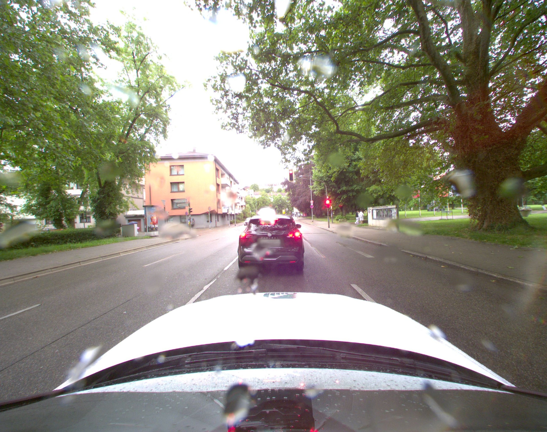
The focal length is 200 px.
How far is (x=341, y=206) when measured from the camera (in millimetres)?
34679

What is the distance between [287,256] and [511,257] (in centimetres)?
626

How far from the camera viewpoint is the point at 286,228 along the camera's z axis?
5.30 meters

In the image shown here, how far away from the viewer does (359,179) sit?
36828 mm

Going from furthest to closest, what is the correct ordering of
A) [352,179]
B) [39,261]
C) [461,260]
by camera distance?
[352,179] > [39,261] > [461,260]

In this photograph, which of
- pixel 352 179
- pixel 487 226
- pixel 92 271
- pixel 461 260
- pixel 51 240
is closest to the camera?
pixel 461 260

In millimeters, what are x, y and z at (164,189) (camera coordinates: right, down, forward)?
(-18642, -4167, 33668)

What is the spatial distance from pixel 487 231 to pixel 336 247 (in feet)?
22.6

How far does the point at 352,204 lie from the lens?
3691 cm

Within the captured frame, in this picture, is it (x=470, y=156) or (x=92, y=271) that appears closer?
(x=92, y=271)

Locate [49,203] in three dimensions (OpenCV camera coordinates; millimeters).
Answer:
(-19772, -1007, 17747)

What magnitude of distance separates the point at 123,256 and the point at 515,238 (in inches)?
647

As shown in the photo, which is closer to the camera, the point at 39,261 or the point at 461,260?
the point at 461,260

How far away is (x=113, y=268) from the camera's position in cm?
715

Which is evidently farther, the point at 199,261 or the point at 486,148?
the point at 486,148

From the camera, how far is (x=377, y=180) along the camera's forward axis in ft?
97.7

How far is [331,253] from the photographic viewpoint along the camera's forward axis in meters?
8.21

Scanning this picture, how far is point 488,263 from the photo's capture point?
17.5ft

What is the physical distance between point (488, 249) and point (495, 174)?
13.7 feet

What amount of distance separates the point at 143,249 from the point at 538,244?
17.1 metres

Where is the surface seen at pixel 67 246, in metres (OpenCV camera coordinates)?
(-12.17, 1.83, 11.88)

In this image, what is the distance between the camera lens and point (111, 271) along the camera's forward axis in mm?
6772

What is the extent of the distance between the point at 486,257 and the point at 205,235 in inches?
785
